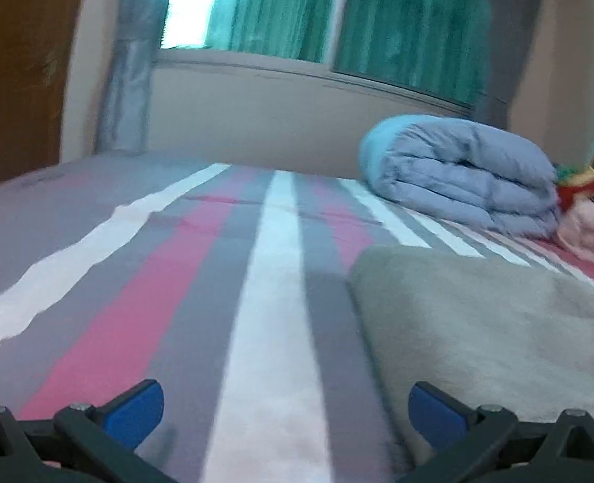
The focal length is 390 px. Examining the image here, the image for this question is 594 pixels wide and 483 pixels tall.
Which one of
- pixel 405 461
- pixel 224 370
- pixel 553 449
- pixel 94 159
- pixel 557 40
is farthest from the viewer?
pixel 557 40

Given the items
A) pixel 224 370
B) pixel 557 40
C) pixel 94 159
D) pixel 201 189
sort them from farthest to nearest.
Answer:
pixel 557 40
pixel 94 159
pixel 201 189
pixel 224 370

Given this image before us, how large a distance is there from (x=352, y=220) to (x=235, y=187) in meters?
0.29

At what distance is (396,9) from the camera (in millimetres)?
1655

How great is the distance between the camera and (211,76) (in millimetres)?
1605

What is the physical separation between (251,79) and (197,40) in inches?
13.90

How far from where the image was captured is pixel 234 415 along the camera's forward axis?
165mm

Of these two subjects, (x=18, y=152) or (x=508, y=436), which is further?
(x=18, y=152)

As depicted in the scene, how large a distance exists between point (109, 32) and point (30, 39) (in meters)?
0.44

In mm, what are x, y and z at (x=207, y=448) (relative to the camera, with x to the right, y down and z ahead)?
(-37, 84, 141)

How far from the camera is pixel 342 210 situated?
2.305ft

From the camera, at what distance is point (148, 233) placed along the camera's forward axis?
1.390ft

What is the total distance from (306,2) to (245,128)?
2.320 ft

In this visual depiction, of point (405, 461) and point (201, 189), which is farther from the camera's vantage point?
point (201, 189)

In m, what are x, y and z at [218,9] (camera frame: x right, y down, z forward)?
(-0.363, -1.127, 1.605)

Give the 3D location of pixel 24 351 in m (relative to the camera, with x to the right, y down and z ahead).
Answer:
(-0.157, 0.058, 0.177)

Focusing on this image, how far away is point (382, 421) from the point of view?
0.17 metres

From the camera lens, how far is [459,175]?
906mm

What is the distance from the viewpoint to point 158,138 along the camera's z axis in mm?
1643

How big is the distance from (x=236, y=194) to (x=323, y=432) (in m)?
0.61

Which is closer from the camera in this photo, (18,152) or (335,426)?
(335,426)

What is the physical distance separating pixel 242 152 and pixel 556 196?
4.167 ft

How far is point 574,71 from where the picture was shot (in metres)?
1.51
